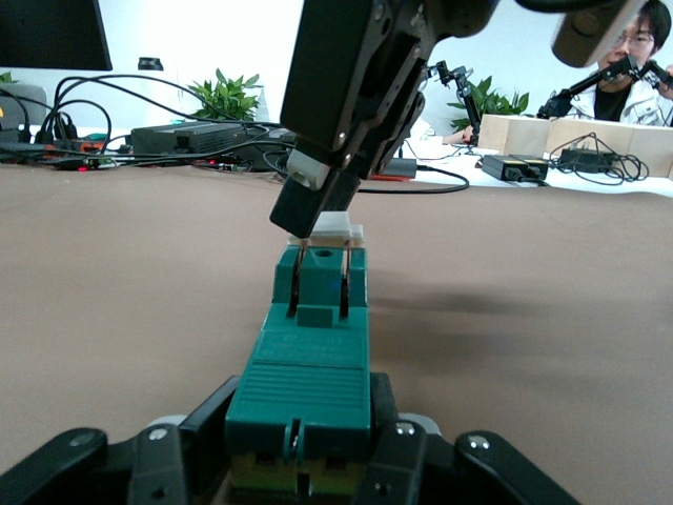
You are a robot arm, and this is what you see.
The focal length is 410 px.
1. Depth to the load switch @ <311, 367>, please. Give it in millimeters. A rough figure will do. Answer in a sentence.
Along the camera's viewing axis, the load switch @ <311, 367> is 143 mm out.
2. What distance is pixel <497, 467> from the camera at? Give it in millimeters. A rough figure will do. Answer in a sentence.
The camera sees pixel <497, 467> at a depth of 97 mm.
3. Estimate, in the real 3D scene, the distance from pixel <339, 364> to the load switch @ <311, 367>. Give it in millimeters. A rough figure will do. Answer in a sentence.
The actual distance between pixel <339, 364> and the load switch @ <311, 367> is close to 10 mm.
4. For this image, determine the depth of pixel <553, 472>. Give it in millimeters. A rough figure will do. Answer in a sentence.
Looking through the camera, pixel <553, 472> is about 142 mm away.
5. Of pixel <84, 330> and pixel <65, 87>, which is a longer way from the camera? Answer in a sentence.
Of pixel <84, 330> and pixel <65, 87>, the one sitting further away is pixel <65, 87>.
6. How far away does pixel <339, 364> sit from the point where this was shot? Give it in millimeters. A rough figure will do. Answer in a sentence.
The image puts pixel <339, 364> at a depth of 145 mm.
